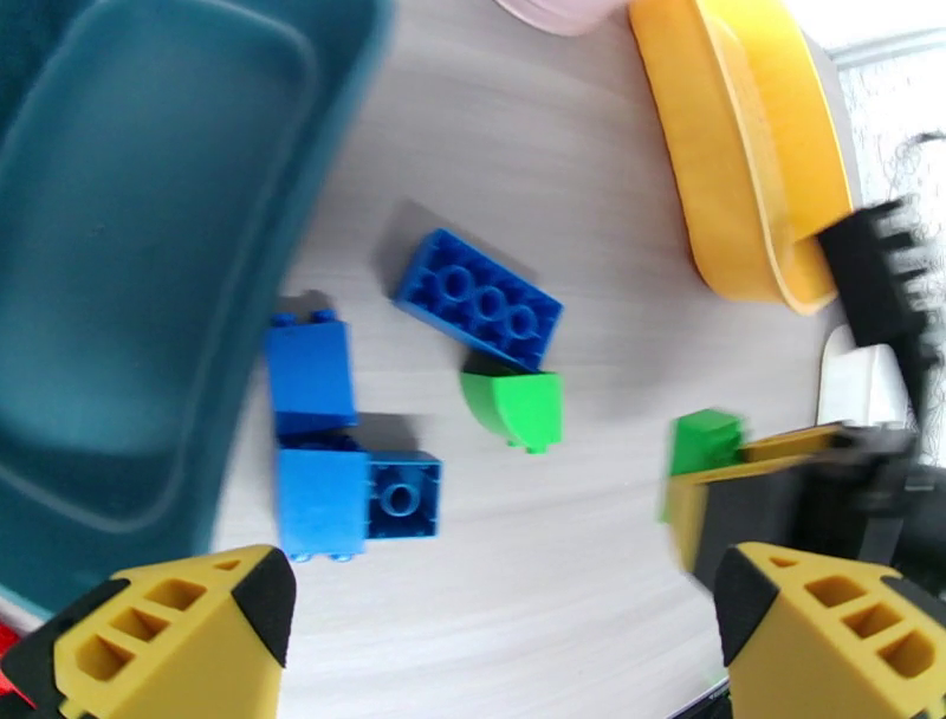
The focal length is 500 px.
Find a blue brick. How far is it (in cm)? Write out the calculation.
Pixel: (454, 287)
Opposite edges: (460, 341), (501, 267)
Apparent size = sqrt((501 - 460)^2 + (341 - 267)^2) = 85 px
Physical size ≈ 3.4 cm
Depth = focal length * physical size / apparent size = 500 * 3.4 / 85 = 20.0 cm
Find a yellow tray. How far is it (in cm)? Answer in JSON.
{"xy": [750, 49], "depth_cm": 30.4}
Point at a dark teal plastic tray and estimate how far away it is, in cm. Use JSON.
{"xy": [172, 128], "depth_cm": 14.7}
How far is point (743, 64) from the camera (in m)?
0.309
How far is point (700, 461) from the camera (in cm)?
18.6
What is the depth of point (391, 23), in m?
0.124
